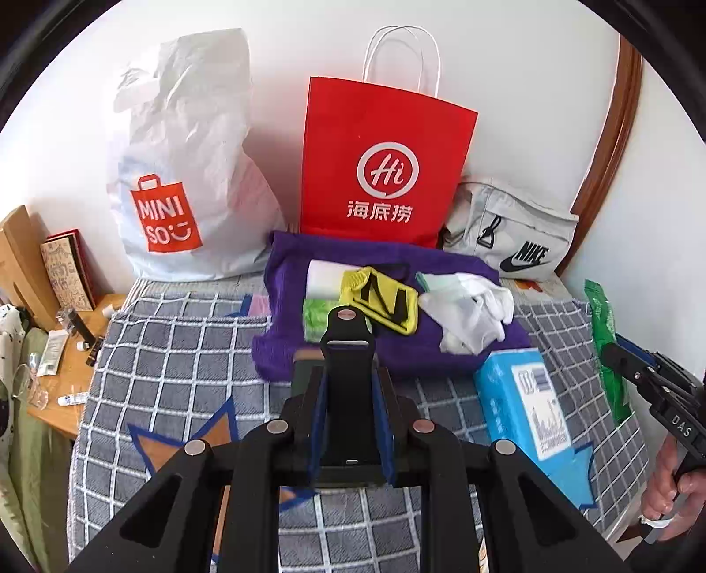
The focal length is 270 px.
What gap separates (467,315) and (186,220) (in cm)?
37.7

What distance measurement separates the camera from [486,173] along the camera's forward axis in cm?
46.4

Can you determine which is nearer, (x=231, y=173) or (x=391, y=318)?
(x=231, y=173)

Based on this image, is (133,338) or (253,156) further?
(253,156)

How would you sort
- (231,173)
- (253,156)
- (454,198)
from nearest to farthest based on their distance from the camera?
(231,173), (253,156), (454,198)

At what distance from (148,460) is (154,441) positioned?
2.3 cm

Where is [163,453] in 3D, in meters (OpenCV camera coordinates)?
(-0.184, 0.147, 0.193)

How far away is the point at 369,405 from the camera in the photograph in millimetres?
115

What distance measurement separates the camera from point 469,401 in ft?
0.962

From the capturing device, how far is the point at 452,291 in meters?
0.378

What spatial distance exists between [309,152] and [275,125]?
0.408ft

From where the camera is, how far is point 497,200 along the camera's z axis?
39.0 cm

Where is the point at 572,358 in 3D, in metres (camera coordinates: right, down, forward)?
(0.413, 0.095, 0.366)

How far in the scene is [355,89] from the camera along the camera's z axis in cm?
24.6

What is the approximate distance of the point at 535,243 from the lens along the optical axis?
0.422 metres

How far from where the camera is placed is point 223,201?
24.8 centimetres

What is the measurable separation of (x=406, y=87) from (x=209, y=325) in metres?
0.471
